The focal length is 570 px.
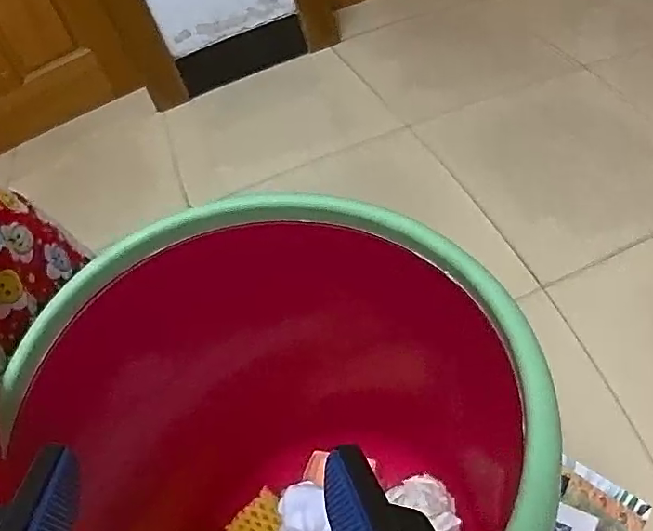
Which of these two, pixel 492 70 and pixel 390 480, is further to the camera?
pixel 492 70

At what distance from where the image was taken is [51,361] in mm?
256

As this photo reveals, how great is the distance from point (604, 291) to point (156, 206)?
899mm

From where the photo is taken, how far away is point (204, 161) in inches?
50.23

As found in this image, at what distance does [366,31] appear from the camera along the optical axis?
1540 mm

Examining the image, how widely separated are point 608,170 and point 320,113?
2.137 feet

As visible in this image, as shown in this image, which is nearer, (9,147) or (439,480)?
(439,480)

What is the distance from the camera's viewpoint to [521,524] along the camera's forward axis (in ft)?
0.476

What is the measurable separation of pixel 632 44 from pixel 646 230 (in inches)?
27.72

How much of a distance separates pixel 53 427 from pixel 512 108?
1.160 metres

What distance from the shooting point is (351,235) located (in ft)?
0.870

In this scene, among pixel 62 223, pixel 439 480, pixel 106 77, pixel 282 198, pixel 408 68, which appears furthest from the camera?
pixel 106 77

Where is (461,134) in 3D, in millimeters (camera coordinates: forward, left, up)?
(1152, -285, 269)

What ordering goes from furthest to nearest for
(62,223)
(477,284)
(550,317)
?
(62,223) > (550,317) > (477,284)

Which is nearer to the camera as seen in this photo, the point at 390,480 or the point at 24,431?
the point at 24,431

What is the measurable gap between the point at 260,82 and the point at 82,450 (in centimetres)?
132.5

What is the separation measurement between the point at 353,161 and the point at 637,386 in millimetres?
699

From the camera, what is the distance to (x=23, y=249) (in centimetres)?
41.4

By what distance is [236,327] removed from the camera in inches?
12.31

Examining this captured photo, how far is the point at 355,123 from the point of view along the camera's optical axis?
1254 millimetres

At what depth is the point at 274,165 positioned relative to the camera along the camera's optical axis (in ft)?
3.961

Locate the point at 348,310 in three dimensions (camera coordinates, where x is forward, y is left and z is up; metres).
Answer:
(0.297, -0.012, -0.023)

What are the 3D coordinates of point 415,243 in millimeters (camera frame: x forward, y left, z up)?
(241, -38, 10)
